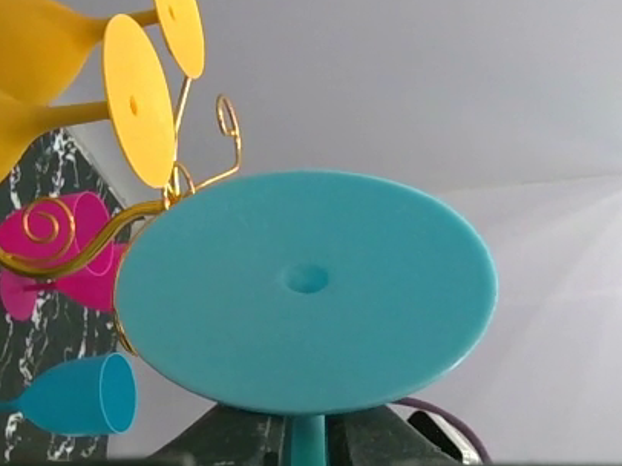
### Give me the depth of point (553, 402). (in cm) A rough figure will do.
The depth is 85 centimeters.

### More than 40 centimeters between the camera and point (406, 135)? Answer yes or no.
Yes

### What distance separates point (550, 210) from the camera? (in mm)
Approximately 1047 millimeters.

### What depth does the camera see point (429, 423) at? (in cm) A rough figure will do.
33 centimeters from the camera.

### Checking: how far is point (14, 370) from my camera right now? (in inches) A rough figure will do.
Point (14, 370) sits about 28 inches away.

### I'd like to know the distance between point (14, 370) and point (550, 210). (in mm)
Straight line: 868 millimeters.

